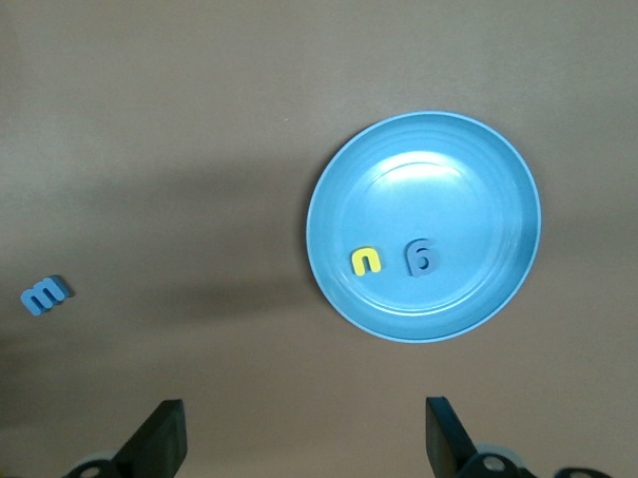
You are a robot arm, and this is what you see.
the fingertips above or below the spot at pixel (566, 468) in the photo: Above.
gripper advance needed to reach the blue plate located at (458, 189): 20 centimeters.
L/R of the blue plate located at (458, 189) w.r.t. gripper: Right.
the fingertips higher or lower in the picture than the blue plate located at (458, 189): Lower.
